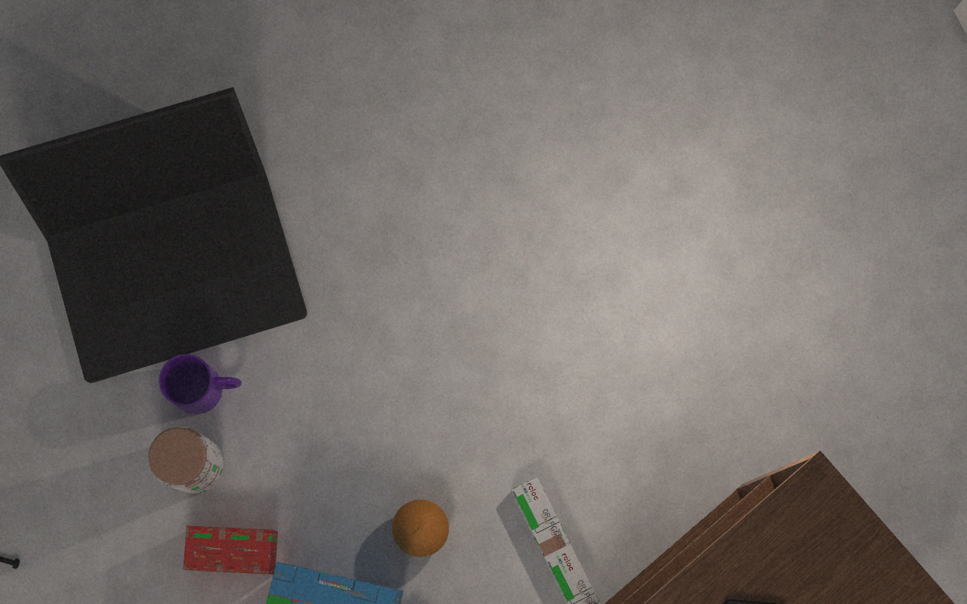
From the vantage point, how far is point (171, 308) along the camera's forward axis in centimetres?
249.0

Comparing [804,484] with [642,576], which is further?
[642,576]

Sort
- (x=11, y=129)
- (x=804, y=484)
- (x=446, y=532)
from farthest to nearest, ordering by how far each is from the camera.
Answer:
(x=11, y=129), (x=446, y=532), (x=804, y=484)

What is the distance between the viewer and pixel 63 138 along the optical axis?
233.1cm

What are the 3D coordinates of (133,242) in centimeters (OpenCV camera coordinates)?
(-53.8, -9.1, 250.7)

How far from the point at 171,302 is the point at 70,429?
9.63 inches

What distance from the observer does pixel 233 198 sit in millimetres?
2521

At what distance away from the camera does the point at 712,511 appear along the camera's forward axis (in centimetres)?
243.9

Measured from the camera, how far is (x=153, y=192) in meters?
2.484

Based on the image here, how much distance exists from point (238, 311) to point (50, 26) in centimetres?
55.6

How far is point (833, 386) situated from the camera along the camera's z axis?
248.7 cm

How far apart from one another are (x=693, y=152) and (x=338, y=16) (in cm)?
60.1

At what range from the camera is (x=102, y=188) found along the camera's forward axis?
2.440 m

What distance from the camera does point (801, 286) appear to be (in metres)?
2.515

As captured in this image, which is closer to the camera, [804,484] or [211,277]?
[804,484]

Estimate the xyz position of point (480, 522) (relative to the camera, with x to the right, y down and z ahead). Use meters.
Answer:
(-0.004, 0.330, 2.447)

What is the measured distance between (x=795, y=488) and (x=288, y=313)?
0.907 meters
